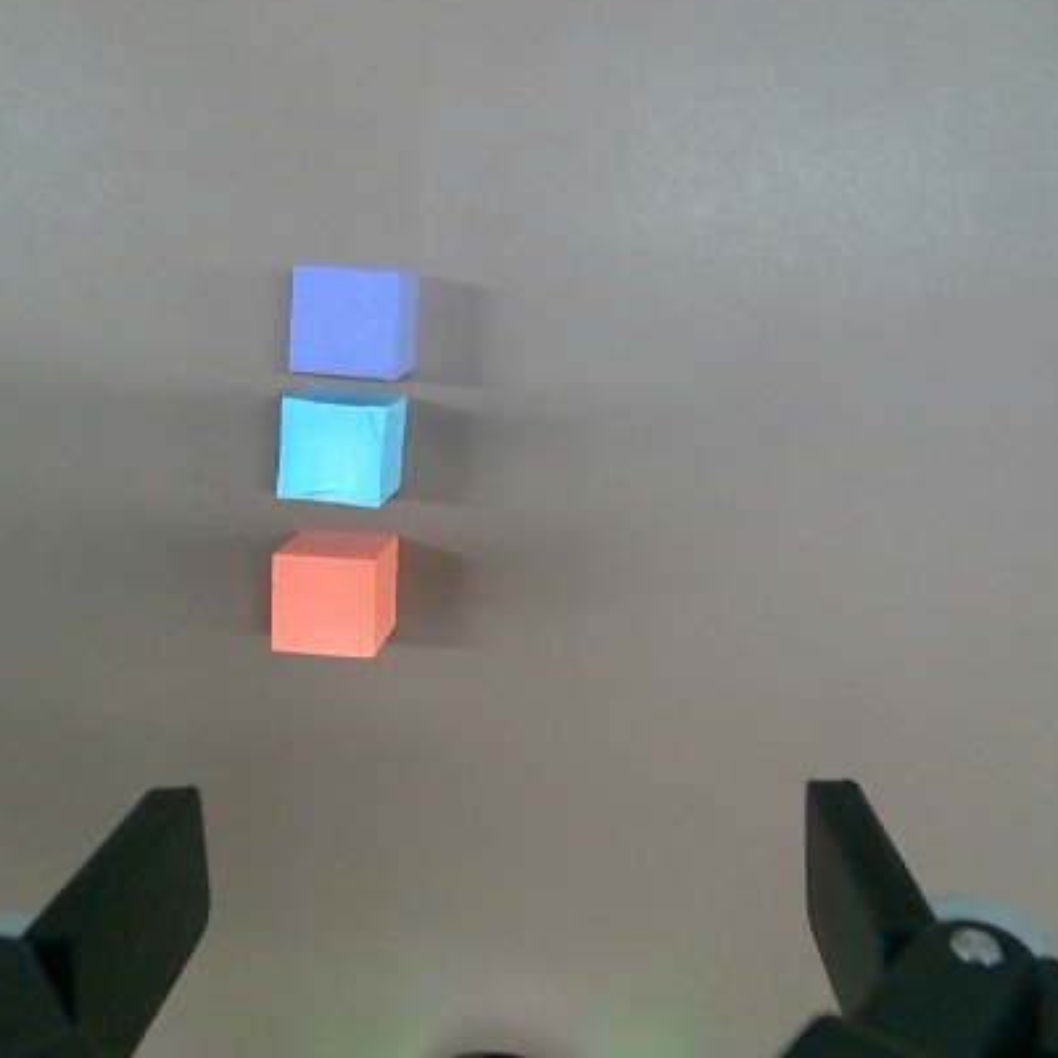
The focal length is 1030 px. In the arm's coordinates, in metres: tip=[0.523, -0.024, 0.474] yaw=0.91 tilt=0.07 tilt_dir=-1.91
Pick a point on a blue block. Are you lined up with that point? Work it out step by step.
Blue block: pixel (341, 439)
Where the gripper would land: (602, 418)
Error right in the picture ≈ -0.147 m
Error up in the picture ≈ -0.004 m
Picture right, in the arm's axes = (cos(yaw), sin(yaw)) = (cos(0.91), sin(0.91)) = (0.614, 0.790)
Picture up, in the arm's axes = (-sin(yaw), cos(yaw)) = (-0.790, 0.614)
Move = error right × picture right + error up × picture up = -0.147 × (0.614, 0.790) + (-0.004) × (-0.790, 0.614) = (-0.087, -0.119) m
New position = tip + move = (0.523, -0.024) + (-0.087, -0.119) = (0.436, -0.143) m
Distance to move = √((-0.087)² + (-0.119)²) = 0.147 m
Lined up (within 0.02 m)? 0.147 ≥ 0.02, so no
